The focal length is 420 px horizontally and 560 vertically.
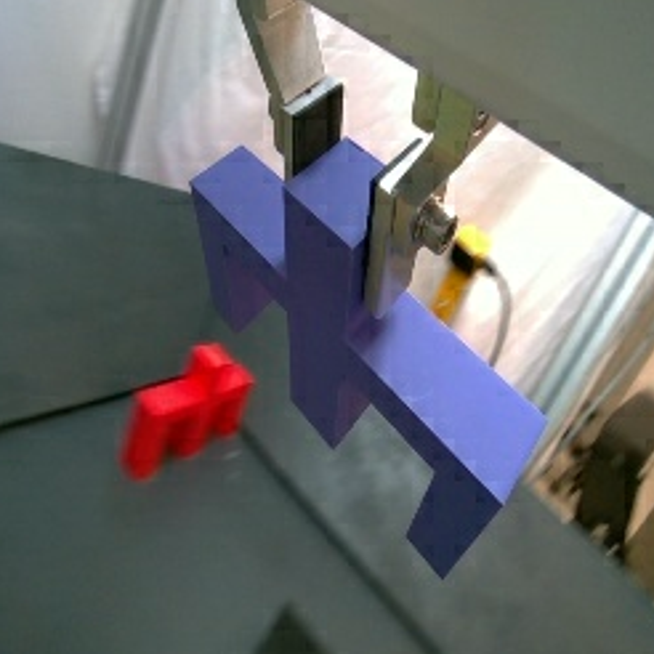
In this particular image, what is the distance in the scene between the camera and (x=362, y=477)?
54.6 centimetres

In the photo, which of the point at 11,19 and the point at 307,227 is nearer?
the point at 307,227

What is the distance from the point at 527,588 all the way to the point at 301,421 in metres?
0.318

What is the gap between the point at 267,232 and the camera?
0.171 meters

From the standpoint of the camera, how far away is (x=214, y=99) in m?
0.864

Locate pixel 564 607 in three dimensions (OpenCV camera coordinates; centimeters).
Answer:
(27.9, 24.7, 48.5)

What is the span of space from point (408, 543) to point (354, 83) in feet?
1.855

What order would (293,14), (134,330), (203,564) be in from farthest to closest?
1. (134,330)
2. (203,564)
3. (293,14)

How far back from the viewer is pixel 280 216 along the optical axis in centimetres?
17.5

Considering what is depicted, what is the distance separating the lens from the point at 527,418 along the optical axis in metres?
0.136

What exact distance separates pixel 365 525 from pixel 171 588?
0.246 metres

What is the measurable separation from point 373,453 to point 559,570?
9.65 inches

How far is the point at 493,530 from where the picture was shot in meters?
0.521

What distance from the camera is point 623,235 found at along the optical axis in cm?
61.2

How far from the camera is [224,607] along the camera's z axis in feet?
1.241

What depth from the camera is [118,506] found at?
0.393 meters

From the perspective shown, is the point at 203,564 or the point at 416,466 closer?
the point at 203,564

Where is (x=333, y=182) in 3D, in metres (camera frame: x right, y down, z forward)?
(0.002, -0.035, 0.133)

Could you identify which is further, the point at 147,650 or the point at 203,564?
the point at 203,564

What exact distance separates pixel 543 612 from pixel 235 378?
1.388 ft

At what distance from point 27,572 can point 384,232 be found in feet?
1.164

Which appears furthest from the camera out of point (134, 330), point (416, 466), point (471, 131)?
point (416, 466)

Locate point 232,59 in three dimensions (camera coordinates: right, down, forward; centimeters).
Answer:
(-19.5, -41.3, 85.5)
